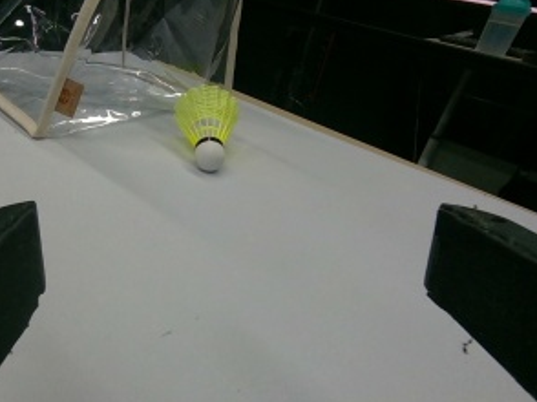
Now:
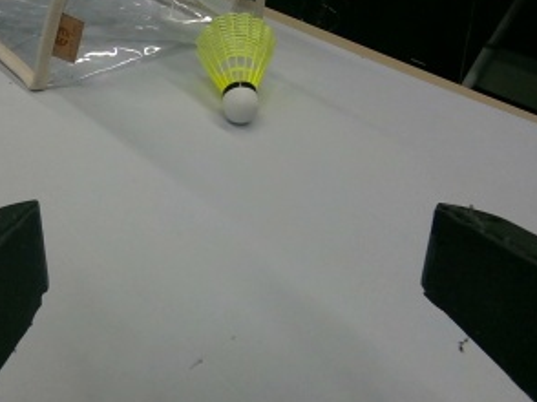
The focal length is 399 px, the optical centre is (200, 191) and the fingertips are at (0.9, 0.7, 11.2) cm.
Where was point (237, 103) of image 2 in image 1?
[206, 153]
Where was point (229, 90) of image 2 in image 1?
[200, 143]
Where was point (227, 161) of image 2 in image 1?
[197, 197]
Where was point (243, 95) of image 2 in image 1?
[212, 148]
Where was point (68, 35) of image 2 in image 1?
[69, 95]
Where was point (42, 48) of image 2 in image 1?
[47, 103]
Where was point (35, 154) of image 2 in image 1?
[35, 183]
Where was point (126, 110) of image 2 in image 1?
[114, 156]
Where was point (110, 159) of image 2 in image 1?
[99, 190]
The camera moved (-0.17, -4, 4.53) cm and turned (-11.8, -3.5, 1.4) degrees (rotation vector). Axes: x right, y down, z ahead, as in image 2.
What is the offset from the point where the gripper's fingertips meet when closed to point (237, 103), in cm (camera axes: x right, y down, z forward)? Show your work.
Same point in image 1: (206, 153)
Lens distortion: small
Without the rotation = (206, 153) rotated by (11.8, 3.5, -1.4) degrees = (229, 66)
Shift in y = 66 - 103 = -37 px
Pixels from centre = 66 - 191 = -125 px
Depth = (focal length · move down - pixels from centre · move ahead) / shift = (399 · (-4) - (-125) · 4.53) / (-37) = (-1596 - (-566.25)) / (-37) = -1029.75 / (-37) = 27.8 cm
Right of the camera = (x - centre x) · depth / focal length = (237 - 200) · 27.8 / 399 = 2.6 cm
Down from the camera = (y - centre y) · depth / focal length = (103 - 191) · 27.8 / 399 = -6.1 cm
Offset = (right, down, depth) - fingertips = (2.6, -6.1, 27.8) - (0.9, 0.7, 11.2) = (1.7, -6.8, 16.6) cm
Would the fingertips close on that exact spot? no
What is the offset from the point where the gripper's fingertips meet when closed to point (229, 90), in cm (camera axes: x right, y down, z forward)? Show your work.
Same point in image 1: (200, 143)
Lens distortion: small
Without the rotation = (200, 143) rotated by (11.8, 3.5, -1.4) degrees = (223, 56)
Shift in y = 56 - 90 = -34 px
Pixels from centre = 56 - 191 = -135 px
Depth = (focal length · move down - pixels from centre · move ahead) / shift = (399 · (-4) - (-135) · 4.53) / (-34) = (-1596 - (-611.55)) / (-34) = -984.45 / (-34) = 29.0 cm
Right of the camera = (x - centre x) · depth / focal length = (229 - 200) · 29.0 / 399 = 2.1 cm
Down from the camera = (y - centre y) · depth / focal length = (90 - 191) · 29.0 / 399 = -7.3 cm
Offset = (right, down, depth) - fingertips = (2.1, -7.3, 29.0) - (0.9, 0.7, 11.2) = (1.2, -8.0, 17.8) cm
Would the fingertips close on that exact spot? no
